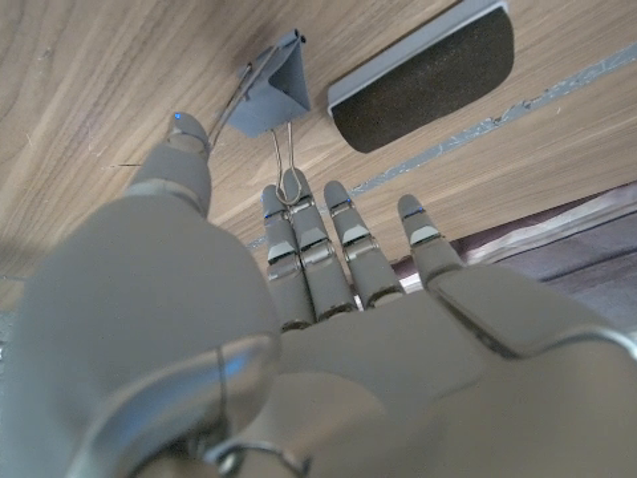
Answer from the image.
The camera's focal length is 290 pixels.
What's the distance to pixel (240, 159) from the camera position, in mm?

274

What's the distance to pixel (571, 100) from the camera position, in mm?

258

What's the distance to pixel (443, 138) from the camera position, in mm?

284

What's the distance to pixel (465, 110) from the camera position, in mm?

254

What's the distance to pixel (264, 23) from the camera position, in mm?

174

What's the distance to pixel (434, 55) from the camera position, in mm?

173

